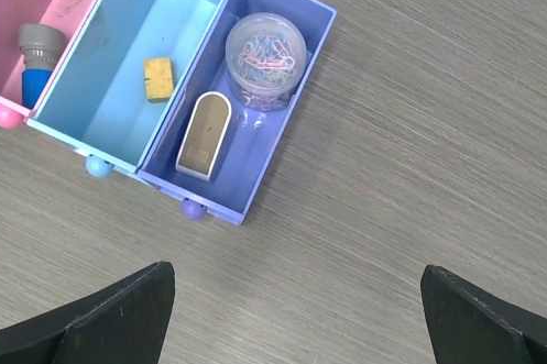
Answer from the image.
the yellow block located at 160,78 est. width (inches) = 0.9
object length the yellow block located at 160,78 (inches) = 1.3
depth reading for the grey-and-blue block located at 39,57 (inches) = 12.6
